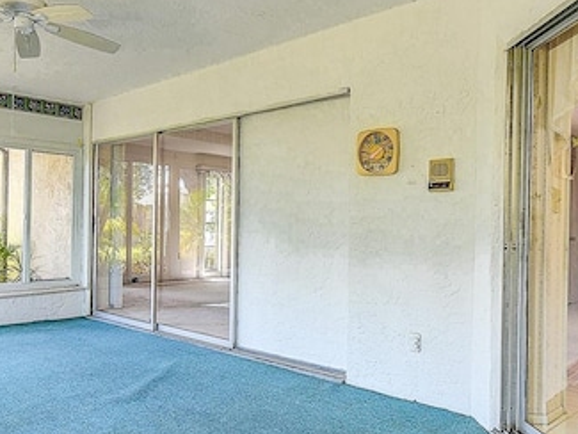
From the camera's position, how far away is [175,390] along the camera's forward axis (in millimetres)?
3811

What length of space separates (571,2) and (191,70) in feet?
12.2

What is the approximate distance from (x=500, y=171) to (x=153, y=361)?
326 cm

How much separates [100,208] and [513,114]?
5.34m

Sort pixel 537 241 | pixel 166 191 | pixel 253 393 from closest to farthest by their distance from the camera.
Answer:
pixel 537 241 < pixel 253 393 < pixel 166 191

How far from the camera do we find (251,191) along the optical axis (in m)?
4.98

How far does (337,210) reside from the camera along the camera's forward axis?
4346mm

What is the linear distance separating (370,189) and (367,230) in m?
0.31

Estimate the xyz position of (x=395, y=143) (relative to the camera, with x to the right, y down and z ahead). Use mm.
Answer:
(761, -525, 3782)

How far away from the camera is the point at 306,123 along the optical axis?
180 inches

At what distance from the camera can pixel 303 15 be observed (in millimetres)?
3996

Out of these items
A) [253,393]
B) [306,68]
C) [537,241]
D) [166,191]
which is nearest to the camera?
[537,241]

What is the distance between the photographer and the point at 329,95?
14.1 feet

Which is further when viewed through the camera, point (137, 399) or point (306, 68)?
point (306, 68)

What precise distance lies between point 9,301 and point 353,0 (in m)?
5.18

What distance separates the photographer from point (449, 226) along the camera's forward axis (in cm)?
353

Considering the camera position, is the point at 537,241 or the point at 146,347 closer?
the point at 537,241

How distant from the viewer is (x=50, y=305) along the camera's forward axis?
6.52 meters

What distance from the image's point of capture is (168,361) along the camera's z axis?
461 cm

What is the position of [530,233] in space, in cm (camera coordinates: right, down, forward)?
(142, 10, 310)

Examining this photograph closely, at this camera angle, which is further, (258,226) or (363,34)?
(258,226)

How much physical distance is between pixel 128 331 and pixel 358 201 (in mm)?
3364

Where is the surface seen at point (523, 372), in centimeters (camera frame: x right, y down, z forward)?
(137, 92, 307)
